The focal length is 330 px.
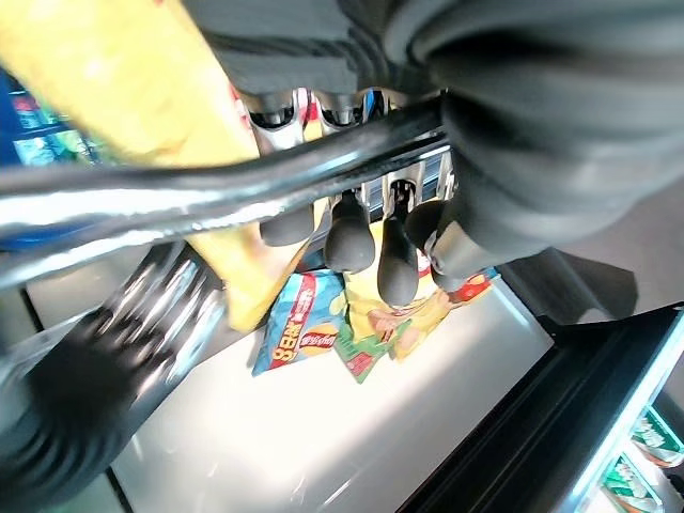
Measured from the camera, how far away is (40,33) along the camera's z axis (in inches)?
4.92

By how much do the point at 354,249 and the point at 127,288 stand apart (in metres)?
0.161

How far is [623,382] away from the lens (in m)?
0.466

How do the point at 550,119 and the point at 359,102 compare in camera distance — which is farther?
the point at 359,102

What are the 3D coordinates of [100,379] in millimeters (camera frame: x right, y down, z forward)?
(-131, 56, 178)

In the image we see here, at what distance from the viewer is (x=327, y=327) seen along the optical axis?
0.535m

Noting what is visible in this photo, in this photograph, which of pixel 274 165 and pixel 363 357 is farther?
pixel 363 357

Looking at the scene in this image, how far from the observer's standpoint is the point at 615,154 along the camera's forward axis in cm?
5.0

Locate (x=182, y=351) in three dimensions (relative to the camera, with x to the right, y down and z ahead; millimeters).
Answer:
(-96, 44, 194)

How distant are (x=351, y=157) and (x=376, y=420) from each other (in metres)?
0.571

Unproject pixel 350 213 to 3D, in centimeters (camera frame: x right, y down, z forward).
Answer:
(0.1, -2.3, 12.6)

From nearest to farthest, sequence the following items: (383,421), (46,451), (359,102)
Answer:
(359,102), (46,451), (383,421)

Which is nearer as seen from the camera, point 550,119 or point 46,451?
point 550,119

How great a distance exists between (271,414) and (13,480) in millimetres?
429

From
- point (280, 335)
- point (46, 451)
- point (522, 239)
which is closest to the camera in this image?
point (522, 239)

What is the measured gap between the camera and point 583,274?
2.619 ft

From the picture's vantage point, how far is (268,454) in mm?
528

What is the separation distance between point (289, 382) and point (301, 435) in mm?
88

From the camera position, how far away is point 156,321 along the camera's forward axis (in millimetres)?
199

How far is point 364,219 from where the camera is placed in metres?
0.127

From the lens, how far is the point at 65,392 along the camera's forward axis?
0.562 ft

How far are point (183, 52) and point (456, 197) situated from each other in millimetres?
152
